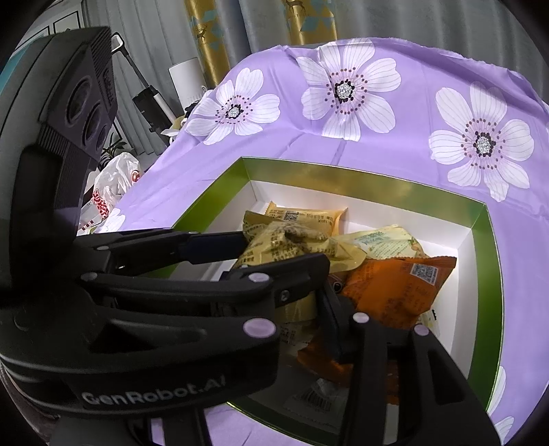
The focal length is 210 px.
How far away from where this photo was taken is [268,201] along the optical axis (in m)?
0.268

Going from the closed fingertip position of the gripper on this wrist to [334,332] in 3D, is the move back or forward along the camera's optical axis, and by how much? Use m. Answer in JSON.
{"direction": "back", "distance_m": 0.058}

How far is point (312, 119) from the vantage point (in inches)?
16.60

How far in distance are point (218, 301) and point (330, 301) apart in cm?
5.1

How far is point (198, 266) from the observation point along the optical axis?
20.6cm

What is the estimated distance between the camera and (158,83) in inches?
41.50

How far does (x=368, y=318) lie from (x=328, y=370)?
0.043 m

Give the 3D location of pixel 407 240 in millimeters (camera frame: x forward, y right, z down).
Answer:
(144, 105, 13)

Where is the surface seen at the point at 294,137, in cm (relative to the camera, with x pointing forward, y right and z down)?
(39.3, 3.7, -17.3)

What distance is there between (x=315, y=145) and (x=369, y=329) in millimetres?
339

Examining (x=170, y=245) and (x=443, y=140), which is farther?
(x=443, y=140)

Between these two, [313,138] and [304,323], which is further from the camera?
[313,138]

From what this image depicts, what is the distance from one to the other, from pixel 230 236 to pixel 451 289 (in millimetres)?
207

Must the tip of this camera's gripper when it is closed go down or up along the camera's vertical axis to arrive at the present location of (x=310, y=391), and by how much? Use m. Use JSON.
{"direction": "down", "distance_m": 0.074}

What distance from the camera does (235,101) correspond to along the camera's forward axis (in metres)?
0.484

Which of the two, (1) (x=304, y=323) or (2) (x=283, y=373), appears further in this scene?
(2) (x=283, y=373)

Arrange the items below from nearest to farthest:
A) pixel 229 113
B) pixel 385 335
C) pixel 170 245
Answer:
pixel 385 335 < pixel 170 245 < pixel 229 113

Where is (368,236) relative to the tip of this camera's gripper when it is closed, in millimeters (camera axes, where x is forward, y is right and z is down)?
(40, 78, -26)

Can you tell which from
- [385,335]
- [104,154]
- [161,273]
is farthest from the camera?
[104,154]

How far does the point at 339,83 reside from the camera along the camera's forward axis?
340 millimetres

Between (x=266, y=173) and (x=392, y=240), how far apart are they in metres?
0.152

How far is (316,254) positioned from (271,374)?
0.062m

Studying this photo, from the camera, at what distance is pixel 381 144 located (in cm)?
35.0

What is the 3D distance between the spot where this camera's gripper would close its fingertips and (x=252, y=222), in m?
0.042

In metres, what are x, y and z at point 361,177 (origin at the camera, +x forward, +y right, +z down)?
(0.179, 0.079, -0.043)

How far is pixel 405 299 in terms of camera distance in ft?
0.286

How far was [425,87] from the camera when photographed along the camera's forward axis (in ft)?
0.816
